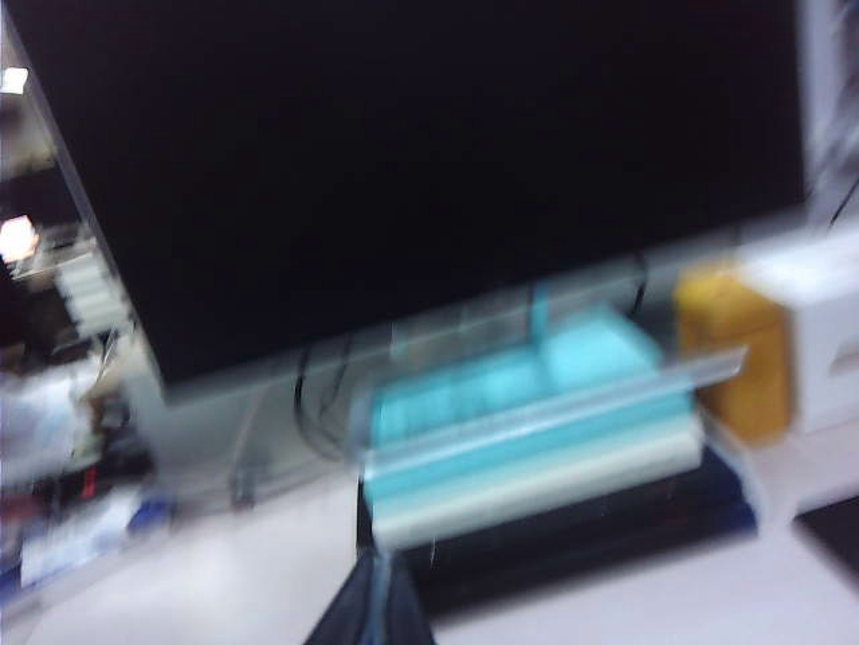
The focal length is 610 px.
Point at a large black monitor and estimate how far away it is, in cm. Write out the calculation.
Location: (403, 160)
Edges: (87, 193), (804, 193)
Size in pixels = 804 - 87 = 717 px
True size ≈ 54.7 cm
Distance = focal length * true size / size in pixels = 610 * 54.7 / 717 = 46.5 cm
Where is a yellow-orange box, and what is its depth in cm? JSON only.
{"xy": [754, 379], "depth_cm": 52.3}
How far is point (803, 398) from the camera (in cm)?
53.0
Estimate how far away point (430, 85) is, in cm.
42.9
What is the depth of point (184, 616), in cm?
52.5
